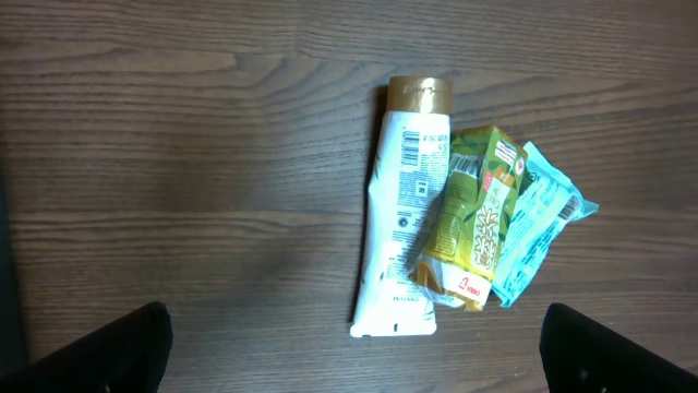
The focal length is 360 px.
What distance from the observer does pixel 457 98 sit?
0.992 ft

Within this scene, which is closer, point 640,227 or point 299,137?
point 299,137

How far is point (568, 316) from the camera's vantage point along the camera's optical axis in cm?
8.4

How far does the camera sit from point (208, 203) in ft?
0.91

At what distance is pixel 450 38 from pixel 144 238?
0.29 m

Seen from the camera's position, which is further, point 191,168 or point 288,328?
point 288,328

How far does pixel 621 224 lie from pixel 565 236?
0.06 metres

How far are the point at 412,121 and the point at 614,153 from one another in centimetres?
21.9

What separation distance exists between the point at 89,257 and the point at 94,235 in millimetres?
17

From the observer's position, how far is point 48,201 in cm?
25.8

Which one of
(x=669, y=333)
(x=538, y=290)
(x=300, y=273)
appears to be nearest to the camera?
(x=300, y=273)

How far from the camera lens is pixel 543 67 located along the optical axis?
0.31m

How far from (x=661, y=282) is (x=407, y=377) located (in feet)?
0.91

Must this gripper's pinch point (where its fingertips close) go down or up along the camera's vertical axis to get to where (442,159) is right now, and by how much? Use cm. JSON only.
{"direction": "up", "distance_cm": 6.2}

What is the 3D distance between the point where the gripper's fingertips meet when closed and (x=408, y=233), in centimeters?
18.4

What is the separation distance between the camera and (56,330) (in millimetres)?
267

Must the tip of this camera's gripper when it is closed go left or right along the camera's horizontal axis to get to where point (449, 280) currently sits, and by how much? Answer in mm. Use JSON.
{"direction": "right", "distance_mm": 69}

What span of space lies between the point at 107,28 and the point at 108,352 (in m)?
0.27

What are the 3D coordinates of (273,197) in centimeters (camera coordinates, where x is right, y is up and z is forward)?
(-6.2, 0.1, 28.4)

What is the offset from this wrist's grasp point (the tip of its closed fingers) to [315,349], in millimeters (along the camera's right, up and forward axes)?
(-28, -95, 206)

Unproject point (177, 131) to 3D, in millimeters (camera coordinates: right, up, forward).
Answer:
(-132, 51, 268)

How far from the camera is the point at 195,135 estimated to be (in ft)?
0.89

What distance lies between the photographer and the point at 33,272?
0.26 metres

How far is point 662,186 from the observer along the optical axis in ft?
1.13

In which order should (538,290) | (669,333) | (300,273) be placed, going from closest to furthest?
(300,273) → (538,290) → (669,333)

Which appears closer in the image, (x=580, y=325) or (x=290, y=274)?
(x=580, y=325)

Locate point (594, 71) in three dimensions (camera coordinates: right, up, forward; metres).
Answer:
(0.224, 0.116, 0.322)
